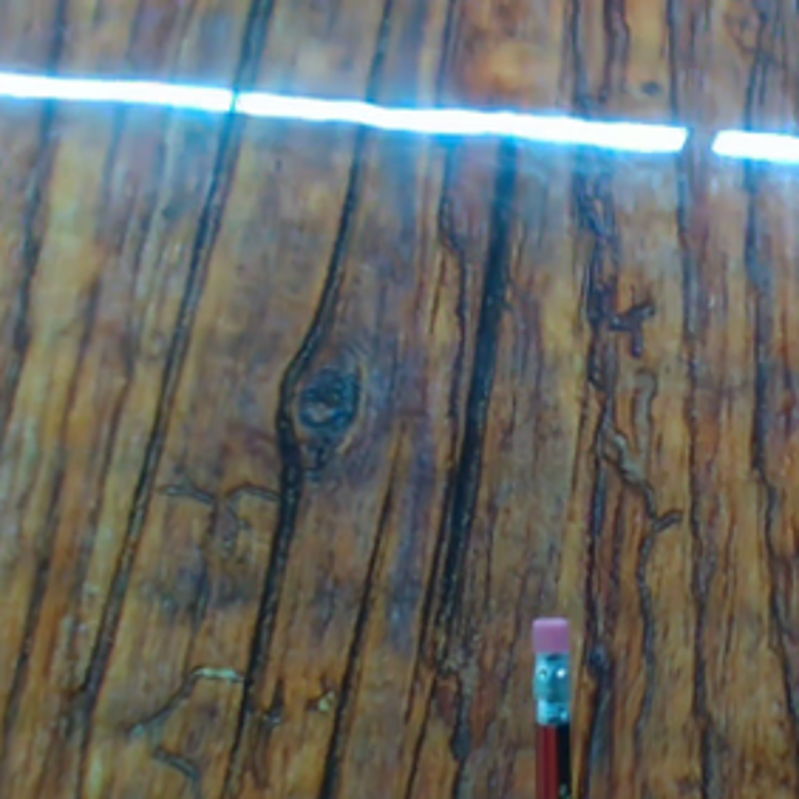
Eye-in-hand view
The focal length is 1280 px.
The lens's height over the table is 38.5 cm.
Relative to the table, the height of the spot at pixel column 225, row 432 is 0.0 cm.
